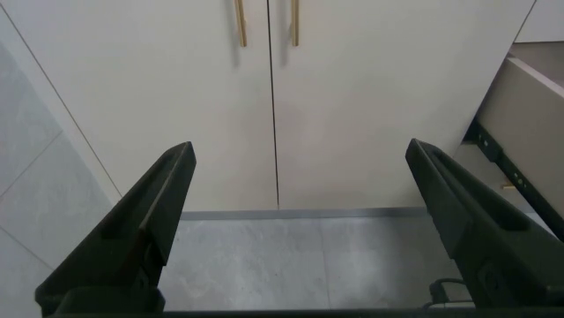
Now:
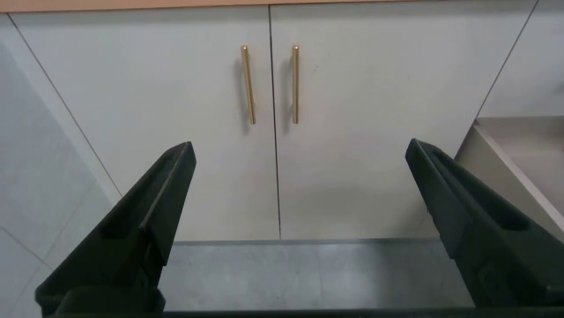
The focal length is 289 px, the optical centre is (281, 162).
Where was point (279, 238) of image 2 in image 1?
[278, 208]
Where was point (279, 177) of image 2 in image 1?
[277, 130]
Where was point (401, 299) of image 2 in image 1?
[417, 275]
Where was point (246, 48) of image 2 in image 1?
out of view
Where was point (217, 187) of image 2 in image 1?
[205, 144]
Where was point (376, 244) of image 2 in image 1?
[385, 217]
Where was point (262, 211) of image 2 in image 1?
[257, 175]
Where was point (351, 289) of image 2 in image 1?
[360, 265]
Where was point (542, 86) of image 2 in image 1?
out of view
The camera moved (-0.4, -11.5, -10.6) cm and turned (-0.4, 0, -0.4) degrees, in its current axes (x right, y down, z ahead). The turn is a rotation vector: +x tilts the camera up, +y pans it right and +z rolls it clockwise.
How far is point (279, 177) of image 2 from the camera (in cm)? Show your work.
In image 1: (277, 130)
Lens distortion: small
Corrected for the turn = (277, 130) rotated by (0.4, 0, 0.4) degrees = (277, 128)
Shift in y = 128 - 177 = -49 px
Pixels from centre = 128 - 162 = -34 px
Depth = (focal length * move down - pixels from centre * move ahead) / shift = (289 * (-11.5) - (-34) * (-10.6)) / (-49) = (-3323.5 - 360.4) / (-49) = -3683.9 / (-49) = 75.2 cm
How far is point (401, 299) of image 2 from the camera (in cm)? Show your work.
In image 1: (417, 275)
Lens distortion: small
Corrected for the turn = (417, 275) rotated by (0.4, 0, 0.4) degrees = (416, 274)
Shift in y = 274 - 299 = -25 px
Pixels from centre = 274 - 162 = 112 px
Depth = (focal length * move down - pixels from centre * move ahead) / shift = (289 * (-11.5) - 112 * (-10.6)) / (-25) = (-3323.5 - (-1187.2)) / (-25) = -2136.3 / (-25) = 85.5 cm
